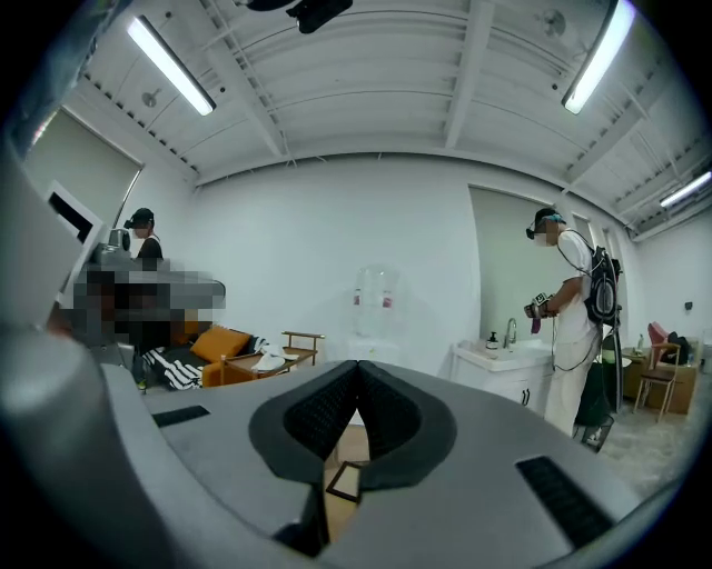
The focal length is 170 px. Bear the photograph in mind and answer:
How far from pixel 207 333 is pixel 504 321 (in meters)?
2.843

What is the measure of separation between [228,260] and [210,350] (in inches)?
42.06

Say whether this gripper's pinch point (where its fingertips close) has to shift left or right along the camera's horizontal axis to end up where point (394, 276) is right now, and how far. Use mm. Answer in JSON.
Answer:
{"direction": "right", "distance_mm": 258}

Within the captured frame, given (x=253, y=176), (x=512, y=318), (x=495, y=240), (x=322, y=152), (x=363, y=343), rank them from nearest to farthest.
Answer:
(x=363, y=343)
(x=512, y=318)
(x=495, y=240)
(x=322, y=152)
(x=253, y=176)

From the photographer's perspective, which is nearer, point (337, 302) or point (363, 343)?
point (363, 343)

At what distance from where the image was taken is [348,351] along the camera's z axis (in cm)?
91.1

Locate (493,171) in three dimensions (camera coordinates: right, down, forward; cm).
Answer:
(163.6, -127.1, 148.3)

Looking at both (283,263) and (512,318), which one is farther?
(283,263)

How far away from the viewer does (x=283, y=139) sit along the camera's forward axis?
163.7cm

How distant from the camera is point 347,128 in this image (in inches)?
60.03

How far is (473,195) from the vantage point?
4.968ft

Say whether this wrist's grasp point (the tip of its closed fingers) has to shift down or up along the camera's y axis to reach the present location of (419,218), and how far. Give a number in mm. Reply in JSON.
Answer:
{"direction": "up", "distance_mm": 616}

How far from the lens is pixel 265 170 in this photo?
1.988 metres

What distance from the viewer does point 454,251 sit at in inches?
54.27

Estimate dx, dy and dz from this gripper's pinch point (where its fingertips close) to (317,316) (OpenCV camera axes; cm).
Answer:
(-33.4, 28.5, 133.9)

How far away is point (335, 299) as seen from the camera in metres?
1.452

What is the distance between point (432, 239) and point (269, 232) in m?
1.674

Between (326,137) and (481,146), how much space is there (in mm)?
1808

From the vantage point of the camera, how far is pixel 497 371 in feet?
2.318

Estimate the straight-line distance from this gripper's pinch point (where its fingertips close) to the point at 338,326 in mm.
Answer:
1350

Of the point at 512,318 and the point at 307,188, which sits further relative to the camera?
the point at 307,188

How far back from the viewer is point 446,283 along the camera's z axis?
4.373ft

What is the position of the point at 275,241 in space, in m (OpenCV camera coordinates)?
(-0.862, -0.386, 1.678)

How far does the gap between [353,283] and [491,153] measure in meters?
2.111

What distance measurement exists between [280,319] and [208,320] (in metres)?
1.035

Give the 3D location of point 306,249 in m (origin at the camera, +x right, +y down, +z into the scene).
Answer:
(-0.485, -0.278, 1.596)

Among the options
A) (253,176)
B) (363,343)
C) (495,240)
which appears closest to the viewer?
(363,343)
